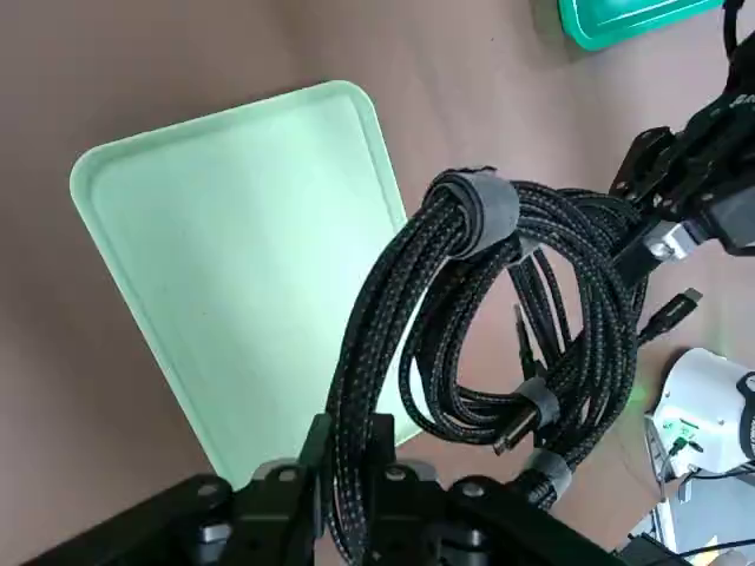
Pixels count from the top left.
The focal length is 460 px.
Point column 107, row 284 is 0.0 centimetres above the table.
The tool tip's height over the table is 29.5 centimetres.
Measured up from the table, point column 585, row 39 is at 2.0 centimetres.
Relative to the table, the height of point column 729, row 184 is 27.8 centimetres.
